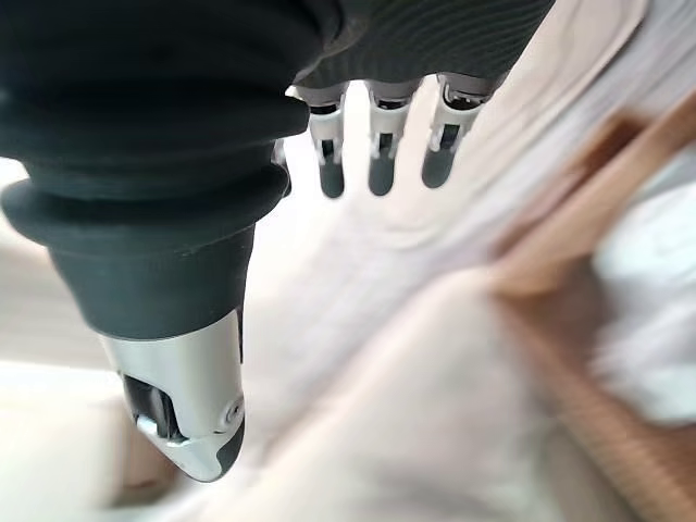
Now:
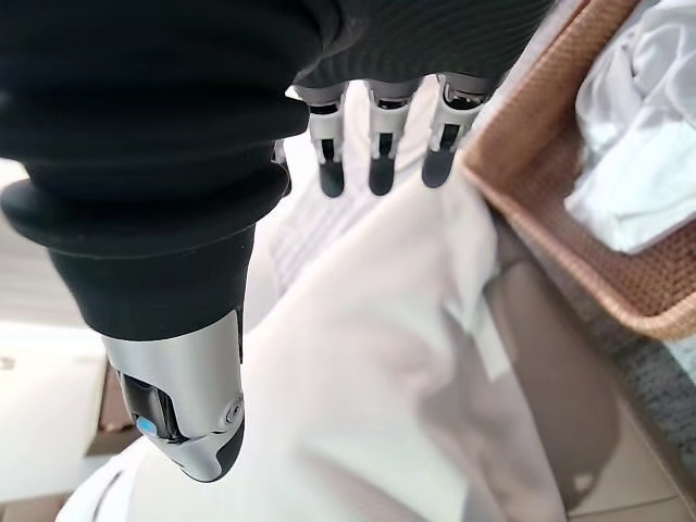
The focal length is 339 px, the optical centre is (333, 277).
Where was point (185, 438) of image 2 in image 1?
on the gripper
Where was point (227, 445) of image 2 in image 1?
on the gripper
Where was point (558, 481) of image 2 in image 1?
out of view
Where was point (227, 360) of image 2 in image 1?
on the gripper
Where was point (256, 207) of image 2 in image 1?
on the gripper
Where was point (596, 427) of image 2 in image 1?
out of view
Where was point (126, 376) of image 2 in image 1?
on the gripper
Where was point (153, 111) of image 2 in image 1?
on the gripper
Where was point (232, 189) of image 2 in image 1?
on the gripper
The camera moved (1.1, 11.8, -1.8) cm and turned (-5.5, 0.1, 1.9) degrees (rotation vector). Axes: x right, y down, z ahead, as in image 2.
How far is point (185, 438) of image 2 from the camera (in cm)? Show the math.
Same point in image 1: it moves with the camera, so can't triangulate
Depth ≈ 9.9 cm
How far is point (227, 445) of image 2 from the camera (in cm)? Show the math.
Same point in image 1: it moves with the camera, so can't triangulate
Depth ≈ 10.8 cm
